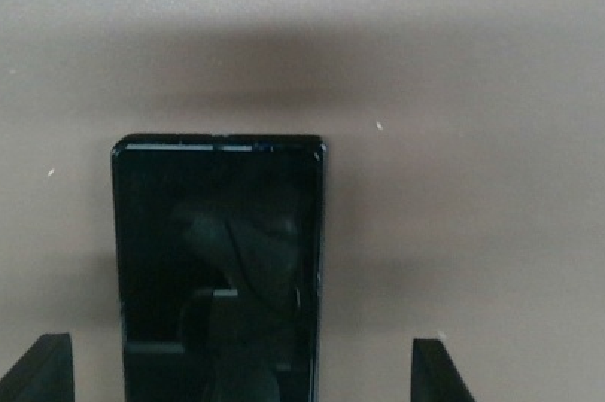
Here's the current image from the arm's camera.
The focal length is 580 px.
Q: How far forward until the jaws are level with the phone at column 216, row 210 in cm? Number only.
A: 2.6
Q: Left of the end effector or right of it, where's the phone?
A: left
Q: Along the hand's up/down axis, how far is the phone from the gripper's pointing line in cm? Number only. Use signs: + is up.
A: 3.5
